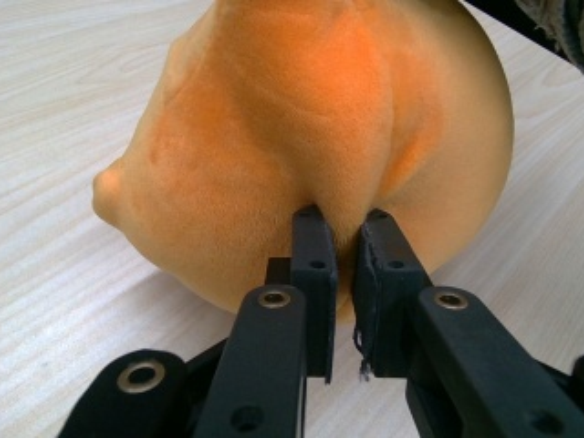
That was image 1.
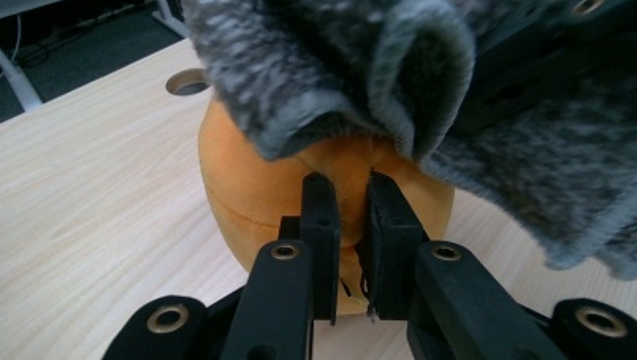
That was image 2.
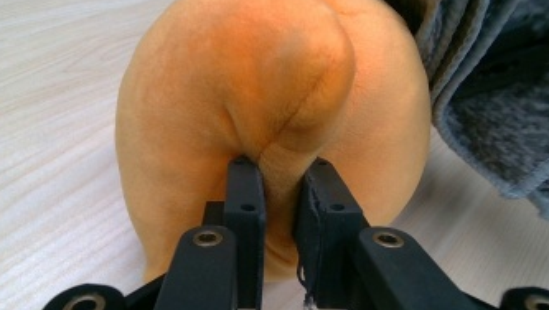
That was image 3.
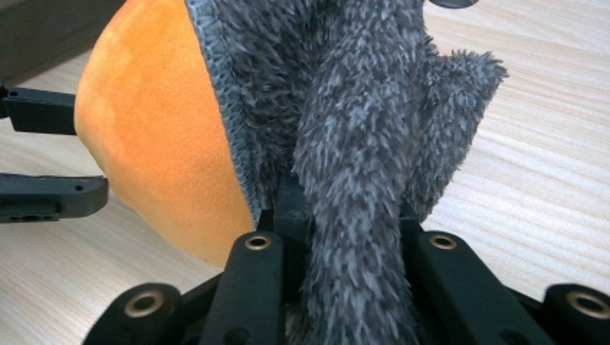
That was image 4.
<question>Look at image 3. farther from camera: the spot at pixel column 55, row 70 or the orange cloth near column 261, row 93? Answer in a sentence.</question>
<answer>Between the spot at pixel column 55, row 70 and the orange cloth near column 261, row 93, the greater distance from the camera belongs to the spot at pixel column 55, row 70.</answer>
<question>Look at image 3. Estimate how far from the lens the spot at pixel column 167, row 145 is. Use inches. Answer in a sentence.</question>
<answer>The distance between the lens and the spot at pixel column 167, row 145 is 3.8 inches.</answer>
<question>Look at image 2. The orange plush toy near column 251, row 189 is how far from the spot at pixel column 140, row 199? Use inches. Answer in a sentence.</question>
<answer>The distance separating the spot at pixel column 140, row 199 and the orange plush toy near column 251, row 189 is roughly 7.2 inches.</answer>
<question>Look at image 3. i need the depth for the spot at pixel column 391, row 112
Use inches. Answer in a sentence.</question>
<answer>The spot at pixel column 391, row 112 is at a depth of 4.0 inches.</answer>
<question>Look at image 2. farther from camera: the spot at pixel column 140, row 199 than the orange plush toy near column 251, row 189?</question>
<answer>Yep.</answer>
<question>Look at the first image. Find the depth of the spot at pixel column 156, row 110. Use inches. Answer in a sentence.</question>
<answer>The camera is separated from the spot at pixel column 156, row 110 by 4.3 inches.</answer>
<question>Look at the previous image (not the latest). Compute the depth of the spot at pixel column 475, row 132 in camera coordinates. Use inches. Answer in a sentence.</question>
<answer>The range from the camera to the spot at pixel column 475, row 132 is 6.3 inches.</answer>
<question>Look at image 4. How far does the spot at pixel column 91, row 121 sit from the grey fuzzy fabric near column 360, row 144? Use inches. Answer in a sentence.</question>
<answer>Between the grey fuzzy fabric near column 360, row 144 and the spot at pixel column 91, row 121, the distance is 4.6 inches.</answer>
